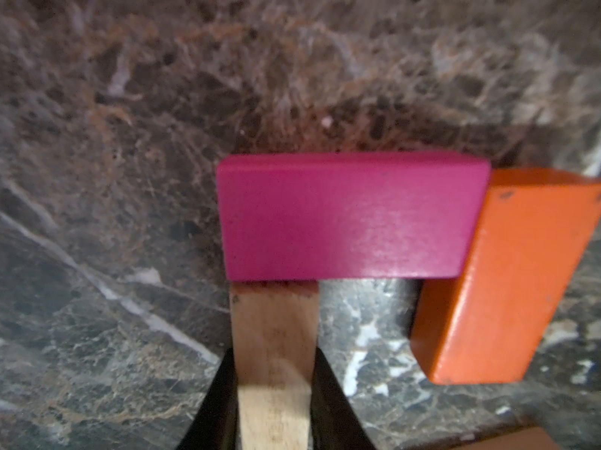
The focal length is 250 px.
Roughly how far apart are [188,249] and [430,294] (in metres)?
0.076

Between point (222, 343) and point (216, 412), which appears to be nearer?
point (216, 412)

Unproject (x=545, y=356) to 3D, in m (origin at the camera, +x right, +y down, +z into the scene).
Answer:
(0.091, 0.046, 0.107)

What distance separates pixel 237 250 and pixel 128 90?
47 mm

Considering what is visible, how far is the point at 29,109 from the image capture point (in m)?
0.058

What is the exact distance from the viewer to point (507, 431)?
0.124 metres

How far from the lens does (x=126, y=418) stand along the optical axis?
0.107m

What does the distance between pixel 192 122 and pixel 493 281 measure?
87 mm

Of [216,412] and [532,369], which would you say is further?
[532,369]

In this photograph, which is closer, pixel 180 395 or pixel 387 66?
pixel 387 66

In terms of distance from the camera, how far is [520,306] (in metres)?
0.076

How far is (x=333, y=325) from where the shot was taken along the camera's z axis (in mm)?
93

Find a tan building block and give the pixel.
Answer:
[272,351]

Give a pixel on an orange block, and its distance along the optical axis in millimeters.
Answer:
[505, 280], 71 millimeters

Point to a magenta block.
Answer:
[345,216]

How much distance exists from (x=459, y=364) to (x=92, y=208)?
119 millimetres

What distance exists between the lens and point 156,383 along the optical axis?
0.327ft

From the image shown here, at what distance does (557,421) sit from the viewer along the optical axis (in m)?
0.123

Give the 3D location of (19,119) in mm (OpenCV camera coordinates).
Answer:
(-74, -26, 58)

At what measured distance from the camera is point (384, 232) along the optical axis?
0.063 meters
